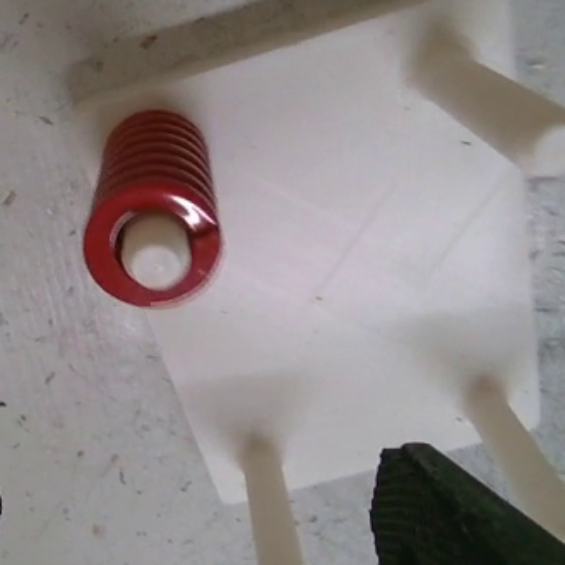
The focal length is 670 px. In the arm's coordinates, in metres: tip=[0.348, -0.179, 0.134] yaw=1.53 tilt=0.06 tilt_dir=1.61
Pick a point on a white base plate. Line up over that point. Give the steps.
White base plate: at (370, 288)
Where the gripper would land: (178, 296)
Gap right in the image ≈ 0.061 m
Gap up in the image ≈ -0.032 m
Image right, in the arm's axes = (cos(yaw), sin(yaw)) = (cos(1.53), sin(1.53)) = (0.041, 0.999)
Image up, in the arm's axes = (-sin(yaw), cos(yaw)) = (-0.999, 0.041)
Move = gap right × image right + gap up × image up = 0.061 × (0.041, 0.999) + (-0.032) × (-0.999, 0.041) = (0.034, 0.060) m
Goal = tip + move = (0.348, -0.179) + (0.034, 0.060) = (0.382, -0.119) m
Distance to move = √(0.034² + 0.060²) = 0.069 m
Lined up before moving (within 0.02 m)? 0.069 ≥ 0.02, so no
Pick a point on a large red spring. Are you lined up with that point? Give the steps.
Large red spring: at (153, 242)
Where the gripper would land: (178, 296)
Gap right in the image ≈ -0.005 m
Gap up in the image ≈ 0.015 m
Image right, in the arm's axes = (cos(yaw), sin(yaw)) = (cos(1.53), sin(1.53)) = (0.041, 0.999)
Image up, in the arm's axes = (-sin(yaw), cos(yaw)) = (-0.999, 0.041)
Move = gap right × image right + gap up × image up = -0.005 × (0.041, 0.999) + 0.015 × (-0.999, 0.041) = (-0.015, -0.004) m
Goal = tip + move = (0.348, -0.179) + (-0.015, -0.004) = (0.333, -0.183) m
Distance to move = √((-0.015)² + (-0.004)²) = 0.016 m
Lined up (within 0.02 m)? 0.016 < 0.02, so yes
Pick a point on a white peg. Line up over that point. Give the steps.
White peg: at (541, 493)
Where the gripper would land: (178, 296)
Gap right in the image ≈ 0.101 m
Gap up in the image ≈ -0.074 m
Image right, in the arm's axes = (cos(yaw), sin(yaw)) = (cos(1.53), sin(1.53)) = (0.041, 0.999)
Image up, in the arm's axes = (-sin(yaw), cos(yaw)) = (-0.999, 0.041)
Move = gap right × image right + gap up × image up = 0.101 × (0.041, 0.999) + (-0.074) × (-0.999, 0.041) = (0.078, 0.098) m
Goal = tip + move = (0.348, -0.179) + (0.078, 0.098) = (0.426, -0.081) m
Distance to move = √(0.078² + 0.098²) = 0.125 m
Lined up before moving (within 0.02 m)? 0.125 ≥ 0.02, so no
